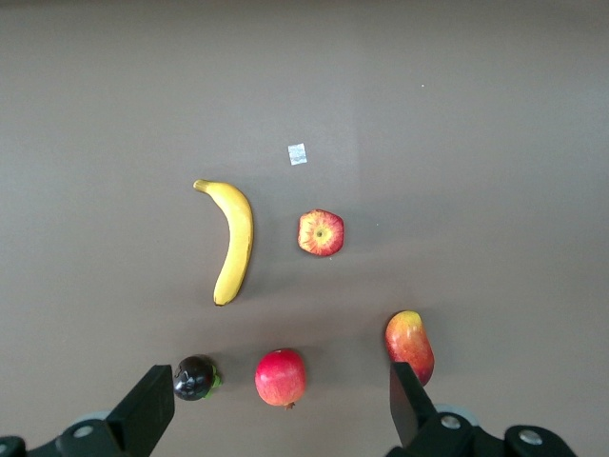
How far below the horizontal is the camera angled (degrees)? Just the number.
86
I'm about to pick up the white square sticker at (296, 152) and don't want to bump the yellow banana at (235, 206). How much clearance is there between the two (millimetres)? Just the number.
86
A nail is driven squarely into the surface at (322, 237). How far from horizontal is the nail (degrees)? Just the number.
87
